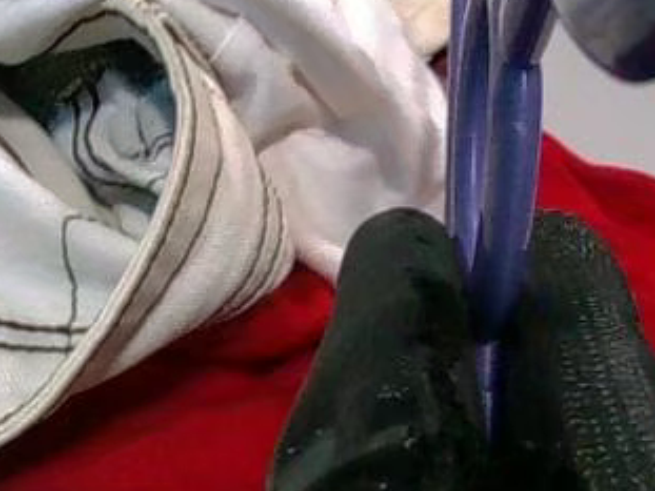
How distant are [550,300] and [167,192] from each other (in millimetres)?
93

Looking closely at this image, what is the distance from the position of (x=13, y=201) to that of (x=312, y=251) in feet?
0.223

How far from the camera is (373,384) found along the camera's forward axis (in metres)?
0.063

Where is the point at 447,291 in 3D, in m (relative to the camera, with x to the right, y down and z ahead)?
(0.010, 0.004, 0.074)

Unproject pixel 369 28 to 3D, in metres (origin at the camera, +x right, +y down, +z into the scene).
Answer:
(0.011, -0.057, 0.224)

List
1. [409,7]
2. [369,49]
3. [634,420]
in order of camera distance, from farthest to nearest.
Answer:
[409,7] > [369,49] > [634,420]

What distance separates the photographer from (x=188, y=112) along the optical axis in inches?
6.34

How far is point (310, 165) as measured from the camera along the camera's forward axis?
8.52 inches

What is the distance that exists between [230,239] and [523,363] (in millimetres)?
101

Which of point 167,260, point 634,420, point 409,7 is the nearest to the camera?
point 634,420

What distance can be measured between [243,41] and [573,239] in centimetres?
14.0

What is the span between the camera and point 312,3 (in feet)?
0.677

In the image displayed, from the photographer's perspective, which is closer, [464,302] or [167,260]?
[464,302]

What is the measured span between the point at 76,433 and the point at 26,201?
4.7cm

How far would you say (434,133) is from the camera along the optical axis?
0.748 ft

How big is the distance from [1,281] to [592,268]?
0.129m

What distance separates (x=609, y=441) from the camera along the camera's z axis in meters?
0.059

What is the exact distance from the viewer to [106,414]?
0.176 m

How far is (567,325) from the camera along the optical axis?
7.0 centimetres

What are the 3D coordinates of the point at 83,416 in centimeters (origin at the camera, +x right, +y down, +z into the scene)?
(-4.8, 3.3, 17.4)

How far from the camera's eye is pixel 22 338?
166mm

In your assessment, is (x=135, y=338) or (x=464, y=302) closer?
(x=464, y=302)

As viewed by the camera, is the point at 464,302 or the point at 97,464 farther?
the point at 97,464
